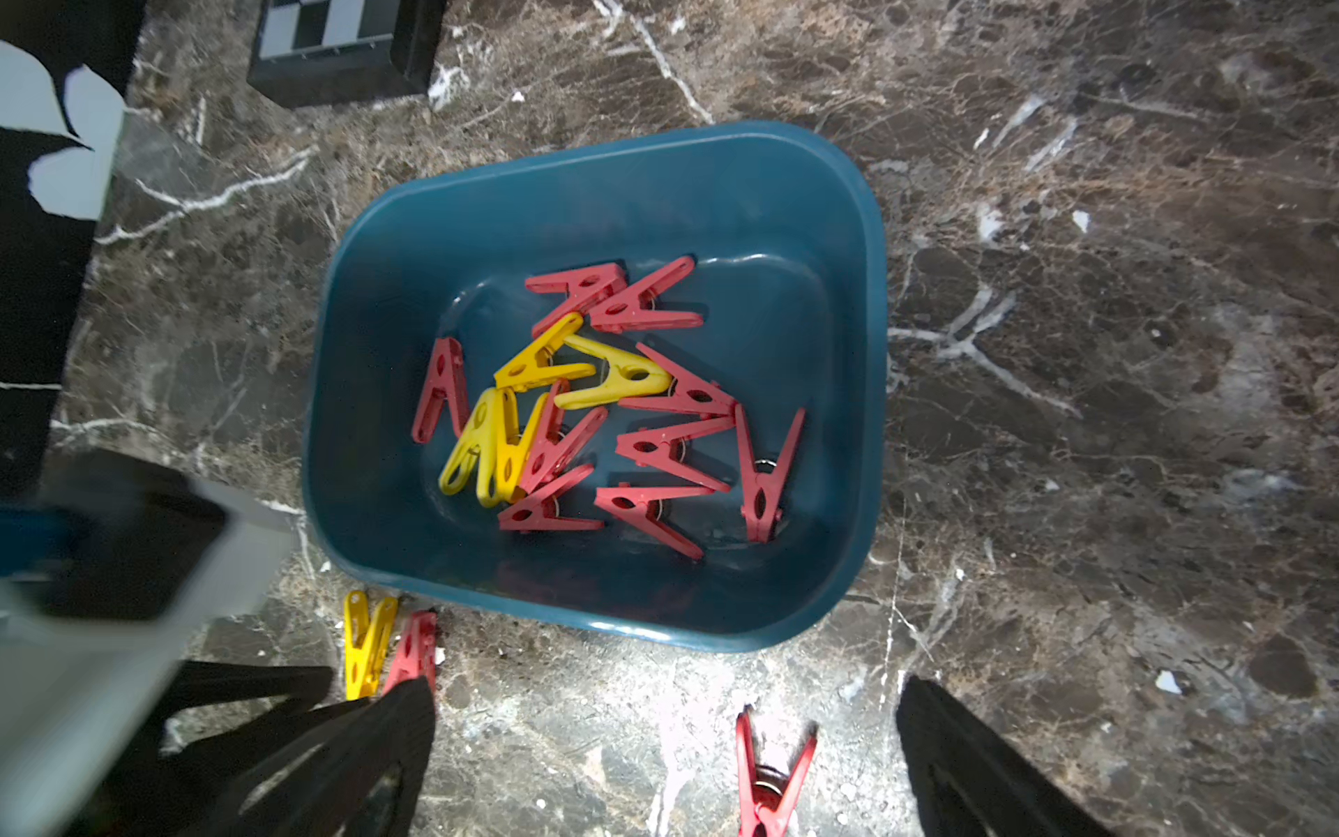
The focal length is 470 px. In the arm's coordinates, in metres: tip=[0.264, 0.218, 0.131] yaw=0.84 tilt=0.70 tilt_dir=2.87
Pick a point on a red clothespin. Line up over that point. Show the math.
Red clothespin: at (764, 486)
Where the gripper would land: (722, 636)
Offset right in the picture ≈ 0.005 m
Offset up in the picture ≈ 0.044 m
Picture right, in the arm's axes = (cos(yaw), sin(yaw)) = (cos(0.84), sin(0.84)) = (0.667, 0.745)
Picture up, in the arm's axes = (-sin(yaw), cos(yaw)) = (-0.745, 0.667)
Move = offset right × picture right + offset up × picture up = 0.005 × (0.667, 0.745) + 0.044 × (-0.745, 0.667) = (-0.029, 0.033) m
New position = tip + move = (0.264, 0.218) + (-0.029, 0.033) = (0.235, 0.251) m
Distance to move = √((-0.029)² + 0.033²) = 0.044 m
Lined up before moving (within 0.02 m)? 0.044 ≥ 0.02, so no
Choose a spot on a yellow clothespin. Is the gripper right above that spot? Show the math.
Yellow clothespin: at (365, 632)
Where the gripper would land: (722, 636)
Offset right in the picture ≈ -0.230 m
Offset up in the picture ≈ -0.034 m
Picture right, in the arm's axes = (cos(yaw), sin(yaw)) = (cos(0.84), sin(0.84)) = (0.667, 0.745)
Picture up, in the arm's axes = (-sin(yaw), cos(yaw)) = (-0.745, 0.667)
Move = offset right × picture right + offset up × picture up = -0.230 × (0.667, 0.745) + (-0.034) × (-0.745, 0.667) = (-0.128, -0.194) m
New position = tip + move = (0.264, 0.218) + (-0.128, -0.194) = (0.136, 0.024) m
Distance to move = √((-0.128)² + (-0.194)²) = 0.232 m
Lined up (within 0.02 m)? 0.232 ≥ 0.02, so no
